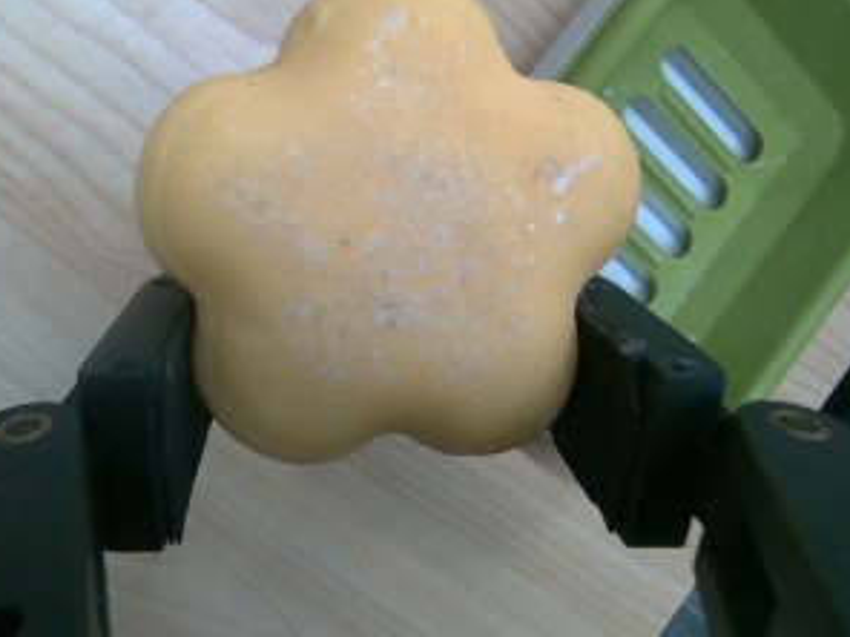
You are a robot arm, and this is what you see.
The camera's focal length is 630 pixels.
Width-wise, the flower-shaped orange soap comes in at 0.060 meters.
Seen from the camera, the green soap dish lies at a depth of 0.180 meters.
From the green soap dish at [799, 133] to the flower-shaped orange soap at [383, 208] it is 0.174 meters.
